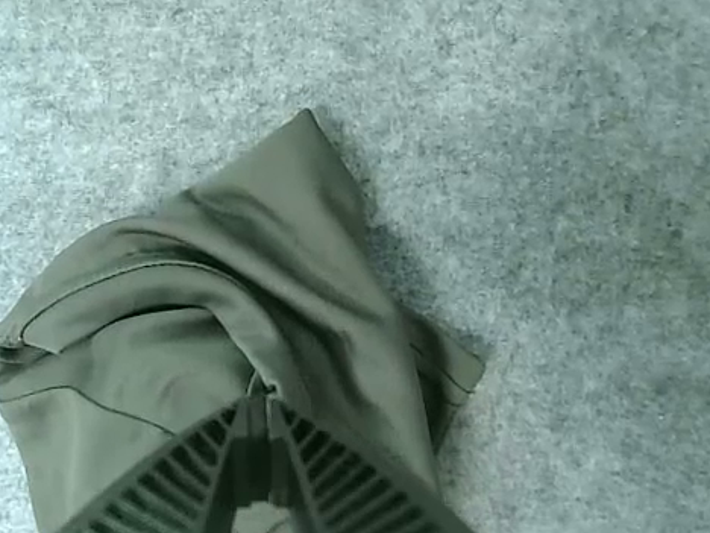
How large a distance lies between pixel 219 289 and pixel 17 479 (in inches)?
5.09

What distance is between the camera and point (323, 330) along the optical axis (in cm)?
22.4

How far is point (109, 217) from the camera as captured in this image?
26.9 centimetres

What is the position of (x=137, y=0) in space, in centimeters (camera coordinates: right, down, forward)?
(-8.7, -10.6, 27.4)

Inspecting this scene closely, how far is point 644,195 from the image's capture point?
0.255 metres

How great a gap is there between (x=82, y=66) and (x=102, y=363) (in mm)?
125

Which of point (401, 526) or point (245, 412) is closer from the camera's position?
point (401, 526)

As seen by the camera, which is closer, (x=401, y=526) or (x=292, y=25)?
(x=401, y=526)

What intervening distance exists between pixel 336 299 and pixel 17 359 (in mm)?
124

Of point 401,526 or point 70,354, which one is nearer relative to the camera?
point 401,526

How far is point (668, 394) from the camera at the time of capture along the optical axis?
25.1cm

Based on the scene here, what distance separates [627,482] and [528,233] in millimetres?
96

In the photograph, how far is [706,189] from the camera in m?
0.254

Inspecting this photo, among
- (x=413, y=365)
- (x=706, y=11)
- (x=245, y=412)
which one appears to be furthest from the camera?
(x=706, y=11)

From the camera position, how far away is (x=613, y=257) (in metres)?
0.255

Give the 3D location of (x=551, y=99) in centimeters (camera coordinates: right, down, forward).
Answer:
(7.1, -6.1, 26.0)

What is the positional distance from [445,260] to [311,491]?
6.60 inches

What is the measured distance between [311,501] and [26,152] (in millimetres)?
232

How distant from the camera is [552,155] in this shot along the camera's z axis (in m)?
0.259

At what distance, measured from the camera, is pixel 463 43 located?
0.264 m

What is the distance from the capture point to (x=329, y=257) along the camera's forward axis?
0.229m

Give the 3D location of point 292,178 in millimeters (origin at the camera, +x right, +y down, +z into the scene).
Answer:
(-22, -31, 238)

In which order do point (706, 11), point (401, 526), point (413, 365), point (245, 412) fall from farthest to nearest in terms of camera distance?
1. point (706, 11)
2. point (413, 365)
3. point (245, 412)
4. point (401, 526)
